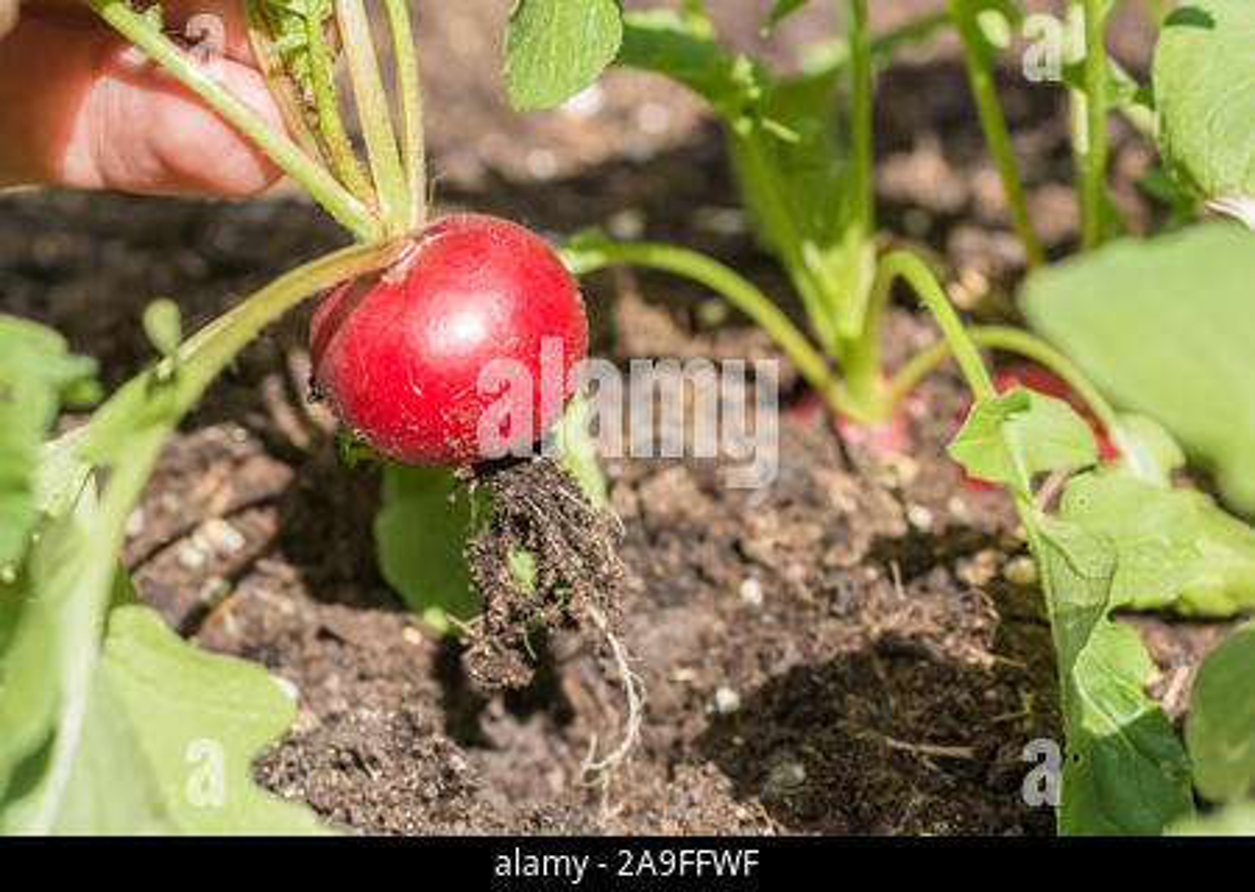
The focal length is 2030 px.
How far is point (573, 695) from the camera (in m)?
0.28
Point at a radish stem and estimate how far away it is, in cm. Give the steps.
Location: (734, 296)
Edge pixels: (564, 249), (865, 413)
Size in pixels = √((865 - 564)² + (413 - 249)²) = 343 px
Actual size ≈ 5.0 cm
Depth = focal length · actual size / size in pixels = 2030 · 5.0 / 343 = 29.6 cm
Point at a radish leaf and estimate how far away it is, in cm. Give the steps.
Location: (1033, 439)
Edge pixels: (946, 450), (1091, 433)
Size in pixels = √((1091 - 946)² + (450 - 433)²) = 146 px
Actual size ≈ 1.8 cm
Depth = focal length · actual size / size in pixels = 2030 · 1.8 / 146 = 25.0 cm
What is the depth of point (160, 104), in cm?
27.0
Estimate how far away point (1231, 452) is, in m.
0.17
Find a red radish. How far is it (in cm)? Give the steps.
Location: (453, 344)
Edge pixels: (327, 400), (575, 288)
Size in pixels = √((575 - 327)² + (400 - 288)²) = 272 px
Actual size ≈ 3.2 cm
Depth = focal length · actual size / size in pixels = 2030 · 3.2 / 272 = 23.9 cm
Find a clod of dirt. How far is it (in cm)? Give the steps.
Location: (536, 567)
Edge pixels: (511, 687), (556, 464)
Size in pixels = √((556 - 511)² + (687 - 464)²) = 227 px
Actual size ≈ 2.8 cm
Depth = focal length · actual size / size in pixels = 2030 · 2.8 / 227 = 25.0 cm
